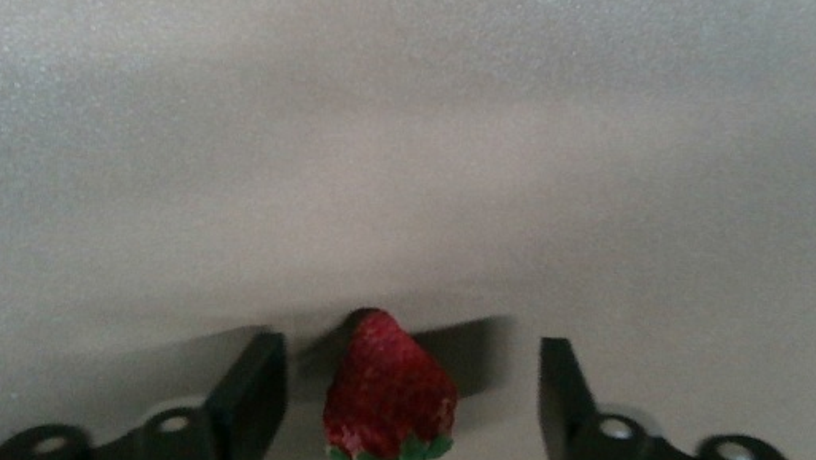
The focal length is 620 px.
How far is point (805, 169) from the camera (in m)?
0.174
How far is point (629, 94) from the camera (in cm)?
16.0
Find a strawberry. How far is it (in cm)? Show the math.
Position in the image: (390, 400)
Endpoints: (330, 388), (456, 406)
Size in pixels = √((456 - 330)² + (406 - 388)²) = 127 px
Actual size ≈ 3.0 cm
Depth = focal length × actual size / size in pixels = 620 × 3.0 / 127 = 14.6 cm
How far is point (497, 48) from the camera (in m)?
0.151
